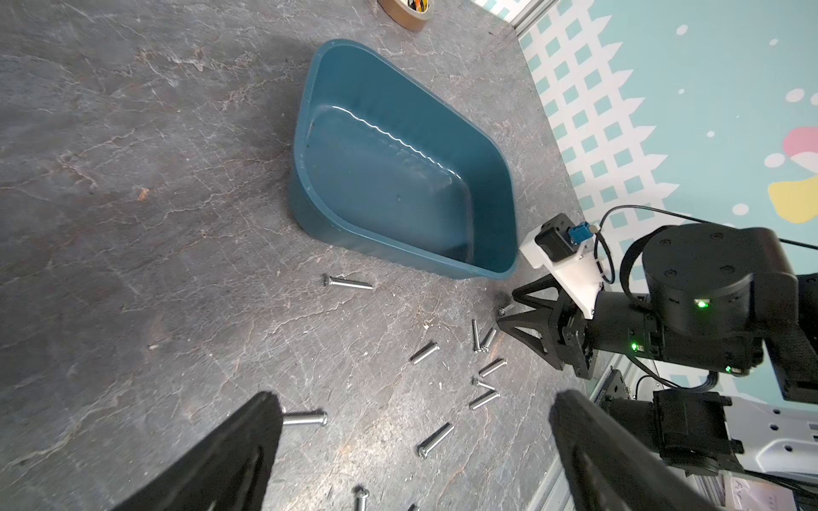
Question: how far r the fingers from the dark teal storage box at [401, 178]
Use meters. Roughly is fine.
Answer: Around 0.25 metres.

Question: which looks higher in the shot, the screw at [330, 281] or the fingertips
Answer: The screw at [330, 281].

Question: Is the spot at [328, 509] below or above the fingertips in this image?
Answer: Below.

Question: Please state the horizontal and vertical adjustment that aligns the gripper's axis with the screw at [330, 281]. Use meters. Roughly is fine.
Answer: 0.07 metres left, 0.04 metres down.

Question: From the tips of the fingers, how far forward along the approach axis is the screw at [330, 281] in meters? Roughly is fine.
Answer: Around 0.13 metres.

